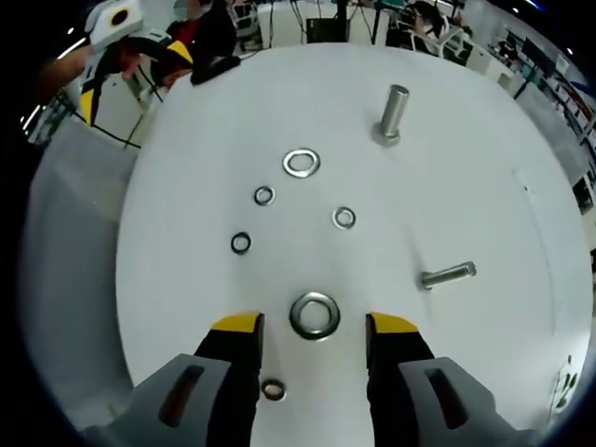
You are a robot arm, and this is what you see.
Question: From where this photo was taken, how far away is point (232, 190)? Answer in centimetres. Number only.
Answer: 18.0

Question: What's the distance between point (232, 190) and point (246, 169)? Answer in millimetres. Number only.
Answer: 26

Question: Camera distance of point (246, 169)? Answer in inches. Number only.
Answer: 7.4

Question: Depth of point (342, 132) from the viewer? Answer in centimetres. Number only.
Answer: 20.0

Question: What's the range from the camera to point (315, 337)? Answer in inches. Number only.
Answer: 5.0

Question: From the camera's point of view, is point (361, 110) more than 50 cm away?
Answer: No.

